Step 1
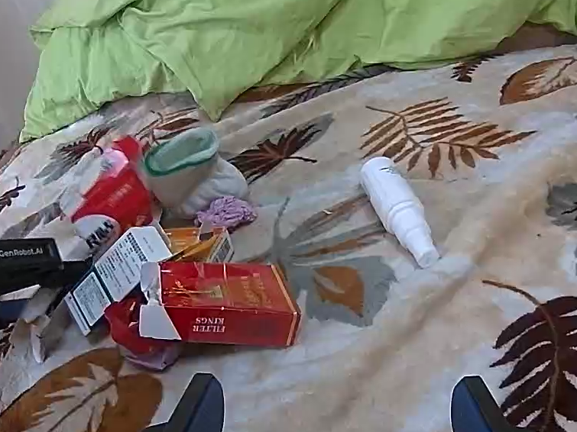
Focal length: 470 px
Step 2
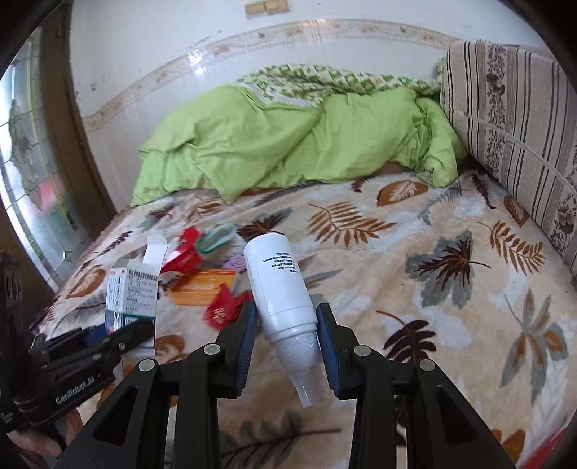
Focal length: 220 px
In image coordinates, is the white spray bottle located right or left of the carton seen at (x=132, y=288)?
right

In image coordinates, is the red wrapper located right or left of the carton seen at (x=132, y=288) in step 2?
right

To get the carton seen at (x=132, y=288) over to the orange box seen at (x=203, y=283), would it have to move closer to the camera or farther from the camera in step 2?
farther

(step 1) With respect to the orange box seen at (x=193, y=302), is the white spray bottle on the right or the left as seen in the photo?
right

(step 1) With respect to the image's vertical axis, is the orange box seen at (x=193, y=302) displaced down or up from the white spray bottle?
down

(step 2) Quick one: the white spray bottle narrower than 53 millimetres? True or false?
true

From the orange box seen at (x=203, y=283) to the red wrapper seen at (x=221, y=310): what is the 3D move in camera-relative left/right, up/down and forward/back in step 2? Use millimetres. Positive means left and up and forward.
-37, -25, -39

